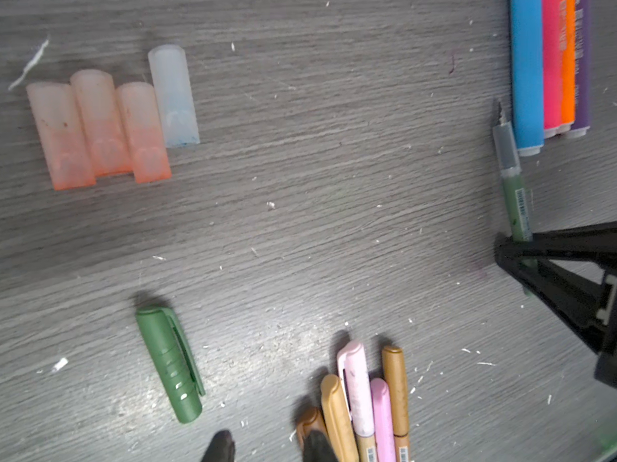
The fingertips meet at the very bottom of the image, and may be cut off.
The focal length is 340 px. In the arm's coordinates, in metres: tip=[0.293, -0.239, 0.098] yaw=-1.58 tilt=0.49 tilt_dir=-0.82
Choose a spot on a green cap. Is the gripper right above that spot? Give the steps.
Green cap: pixel (158, 322)
Where the gripper would land: (201, 342)
Gap right in the image ≈ -0.022 m
Gap up in the image ≈ 0.017 m
Image right, in the arm's axes = (cos(yaw), sin(yaw)) = (cos(-1.58), sin(-1.58)) = (-0.009, -1.000)
Image up, in the arm's axes = (-sin(yaw), cos(yaw)) = (1.000, -0.009)
Move = gap right × image right + gap up × image up = -0.022 × (-0.009, -1.000) + 0.017 × (1.000, -0.009) = (0.017, 0.022) m
New position = tip + move = (0.293, -0.239) + (0.017, 0.022) = (0.310, -0.217) m
Distance to move = √(0.017² + 0.022²) = 0.028 m
Lined up (within 0.02 m)? 0.028 ≥ 0.02, so no
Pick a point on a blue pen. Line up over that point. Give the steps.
Blue pen: pixel (528, 131)
Where the gripper would land: (201, 342)
Gap right in the image ≈ 0.215 m
Gap up in the image ≈ 0.111 m
Image right, in the arm's axes = (cos(yaw), sin(yaw)) = (cos(-1.58), sin(-1.58)) = (-0.009, -1.000)
Image up, in the arm's axes = (-sin(yaw), cos(yaw)) = (1.000, -0.009)
Move = gap right × image right + gap up × image up = 0.215 × (-0.009, -1.000) + 0.111 × (1.000, -0.009) = (0.109, -0.216) m
New position = tip + move = (0.293, -0.239) + (0.109, -0.216) = (0.402, -0.455) m
Distance to move = √(0.109² + (-0.216)²) = 0.242 m
Lined up before the move (within 0.02 m)? 0.242 ≥ 0.02, so no
